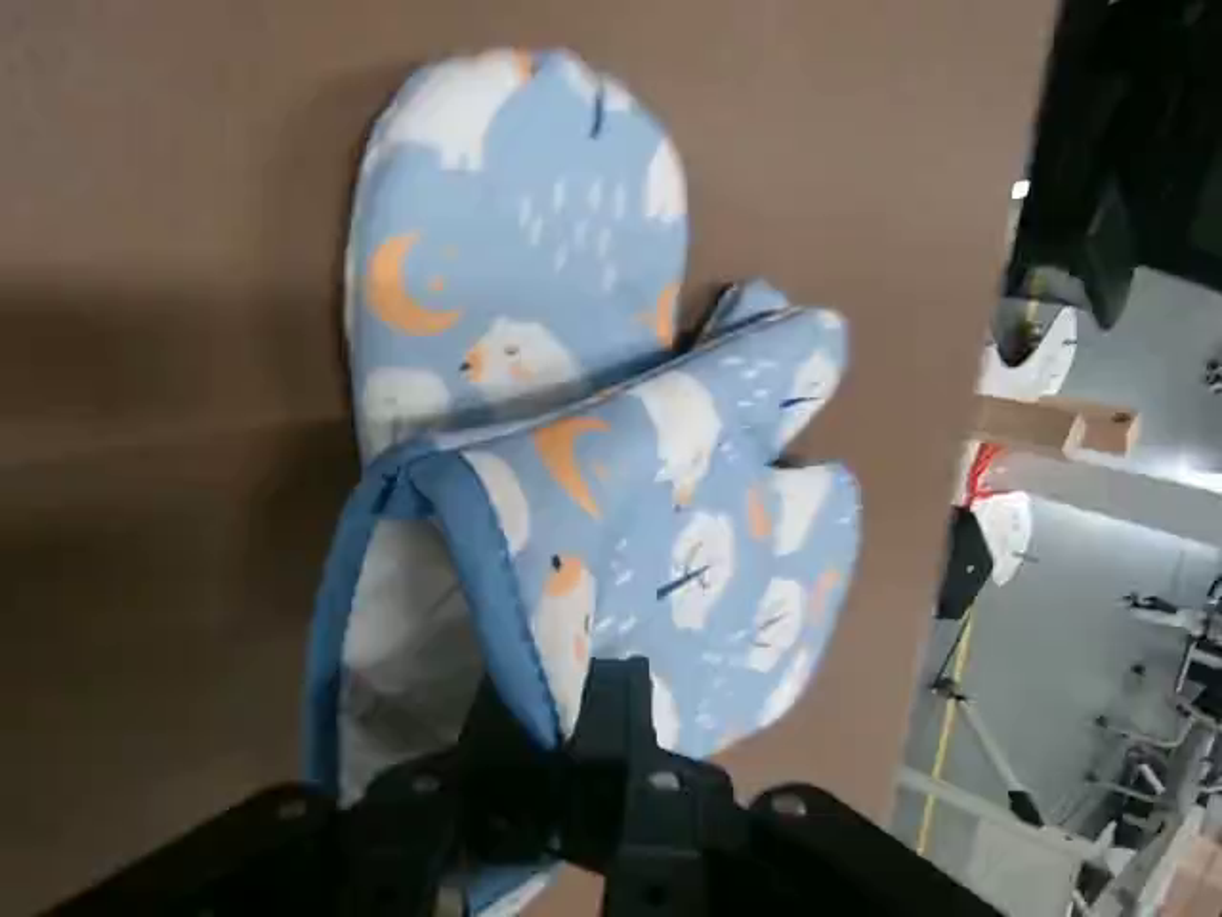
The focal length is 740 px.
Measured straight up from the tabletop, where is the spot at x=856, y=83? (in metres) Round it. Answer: 0.00
